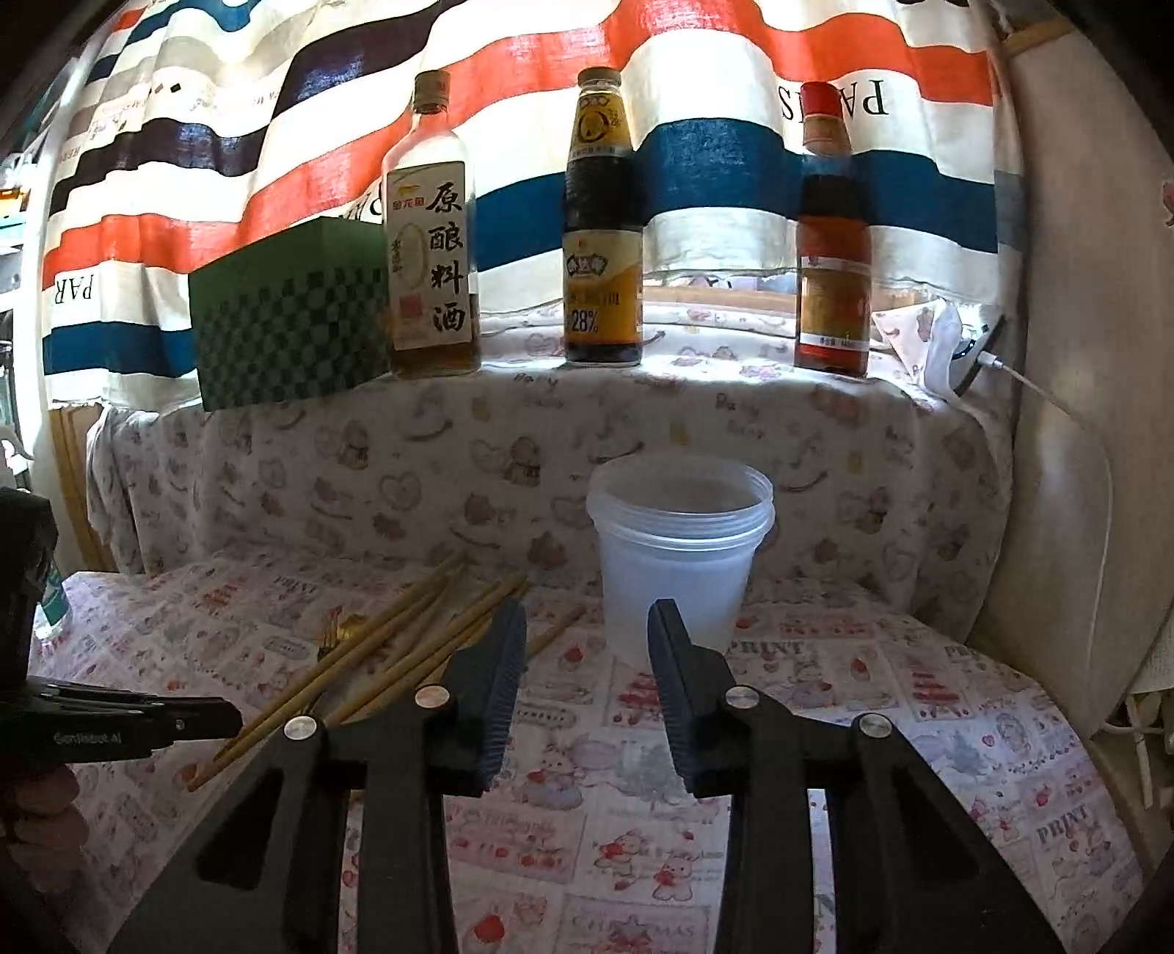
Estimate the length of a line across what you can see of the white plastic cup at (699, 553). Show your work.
Real size: about 7.7 cm
Endpoints: (602, 569), (757, 545)
Size in pixels = sqrt((757 - 602)^2 + (569 - 545)^2) = 157 px
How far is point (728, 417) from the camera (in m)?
0.28
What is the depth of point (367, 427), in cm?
30.2
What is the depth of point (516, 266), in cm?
32.2
